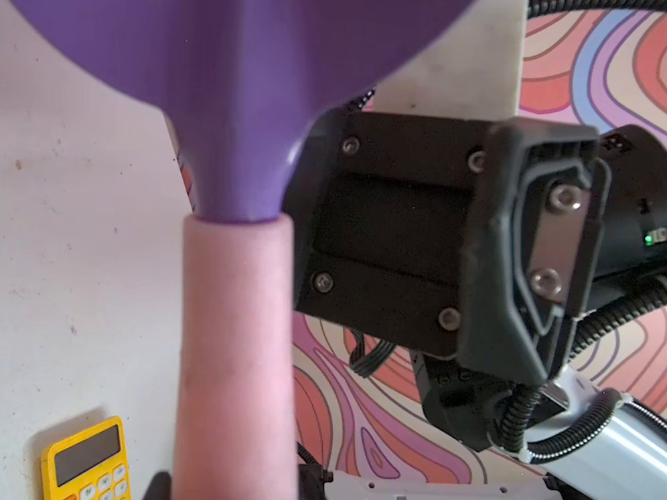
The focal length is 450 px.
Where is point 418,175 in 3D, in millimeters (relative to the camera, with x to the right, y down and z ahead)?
(26, -23, 159)

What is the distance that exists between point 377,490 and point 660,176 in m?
0.32

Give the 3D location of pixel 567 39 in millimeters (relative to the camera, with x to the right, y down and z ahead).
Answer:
(267, -236, 617)

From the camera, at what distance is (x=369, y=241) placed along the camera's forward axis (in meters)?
0.16

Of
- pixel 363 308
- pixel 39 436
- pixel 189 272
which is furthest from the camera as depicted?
pixel 39 436

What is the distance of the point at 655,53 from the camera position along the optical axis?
615 mm

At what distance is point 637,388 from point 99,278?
2.253ft

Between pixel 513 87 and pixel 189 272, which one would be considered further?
pixel 513 87

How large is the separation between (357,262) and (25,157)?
0.31 m

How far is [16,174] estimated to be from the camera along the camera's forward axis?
306mm

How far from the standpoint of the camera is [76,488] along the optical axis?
0.28 meters

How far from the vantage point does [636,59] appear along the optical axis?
24.32 inches

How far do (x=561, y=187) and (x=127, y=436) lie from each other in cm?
37.8

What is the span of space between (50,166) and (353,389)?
532 mm

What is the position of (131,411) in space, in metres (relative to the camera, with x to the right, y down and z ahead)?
(-0.187, 0.141, 0.386)

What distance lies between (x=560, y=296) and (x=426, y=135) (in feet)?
0.20

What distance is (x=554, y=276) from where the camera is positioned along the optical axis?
14.7 cm

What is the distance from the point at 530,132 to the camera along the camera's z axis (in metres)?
0.12

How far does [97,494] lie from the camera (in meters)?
0.30

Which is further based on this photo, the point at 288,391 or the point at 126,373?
the point at 126,373

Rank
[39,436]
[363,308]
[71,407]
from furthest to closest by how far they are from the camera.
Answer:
[71,407] → [39,436] → [363,308]

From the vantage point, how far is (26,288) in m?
0.29
